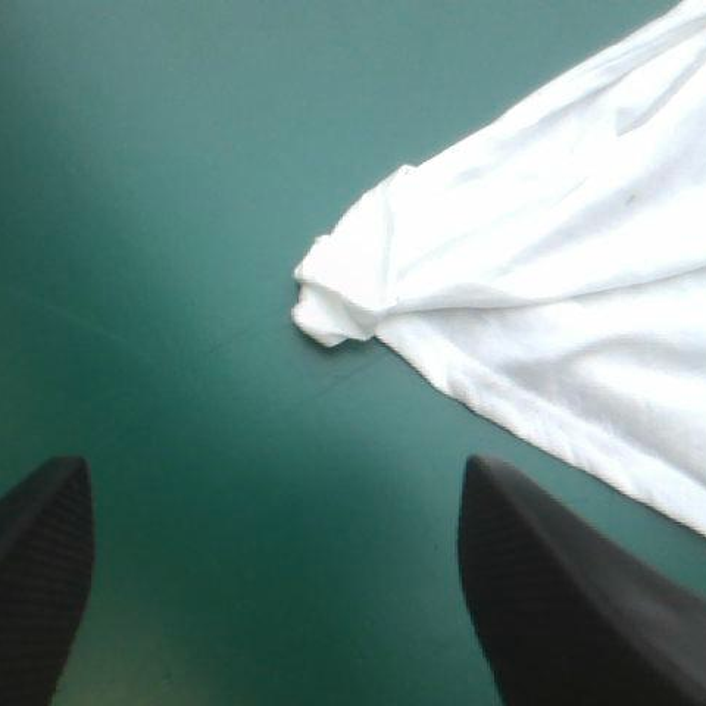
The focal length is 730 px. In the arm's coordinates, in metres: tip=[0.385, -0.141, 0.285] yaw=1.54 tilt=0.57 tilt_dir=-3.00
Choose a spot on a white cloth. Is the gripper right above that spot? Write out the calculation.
White cloth: pixel (555, 268)
Where the gripper would land: (332, 480)
Offset right in the picture ≈ 0.100 m
Offset up in the picture ≈ 0.087 m
Picture right, in the arm's axes = (cos(yaw), sin(yaw)) = (cos(1.54), sin(1.54)) = (0.031, 1.000)
Picture up, in the arm's axes = (-sin(yaw), cos(yaw)) = (-1.000, 0.031)
Move = offset right × picture right + offset up × picture up = 0.100 × (0.031, 1.000) + 0.087 × (-1.000, 0.031) = (-0.084, 0.103) m
Target = tip + move = (0.385, -0.141) + (-0.084, 0.103) = (0.301, -0.038) m
Distance to move = √((-0.084)² + 0.103²) = 0.133 m
Lined up (within 0.02 m)? 0.133 ≥ 0.02, so no
